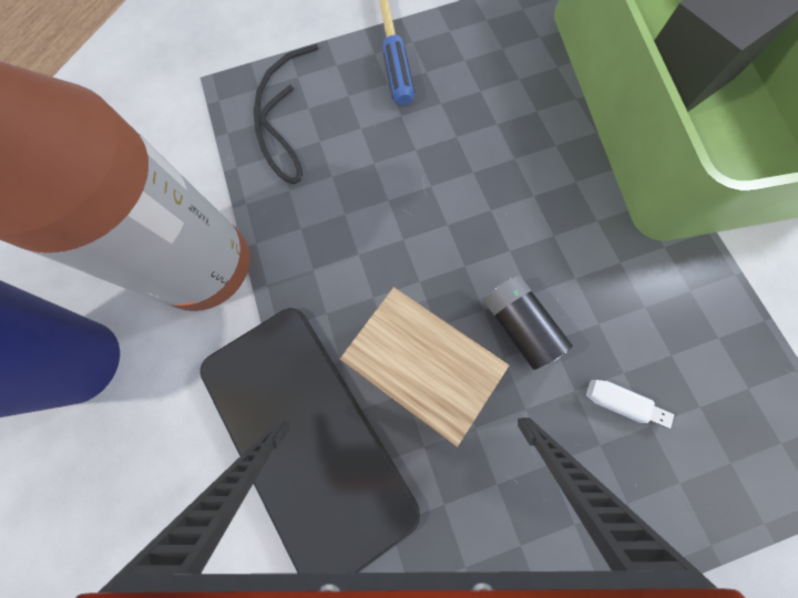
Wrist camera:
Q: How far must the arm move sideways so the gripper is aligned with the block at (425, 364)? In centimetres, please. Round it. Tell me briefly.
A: About 1 centimeter to the right.
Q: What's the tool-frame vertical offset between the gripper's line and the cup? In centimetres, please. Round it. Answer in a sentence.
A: That's 3 centimeters up, gripper frame.
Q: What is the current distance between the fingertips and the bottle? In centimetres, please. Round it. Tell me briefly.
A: Estimated at 15 centimeters.
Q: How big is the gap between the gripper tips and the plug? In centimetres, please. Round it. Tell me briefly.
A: Around 13 centimeters to the plug.
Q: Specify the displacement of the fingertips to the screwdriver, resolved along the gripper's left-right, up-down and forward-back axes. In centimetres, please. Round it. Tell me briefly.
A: 0 centimeters to the left, 21 centimeters up and 13 centimeters forward.
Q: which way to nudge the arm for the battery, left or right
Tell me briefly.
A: Right, judging by the image.
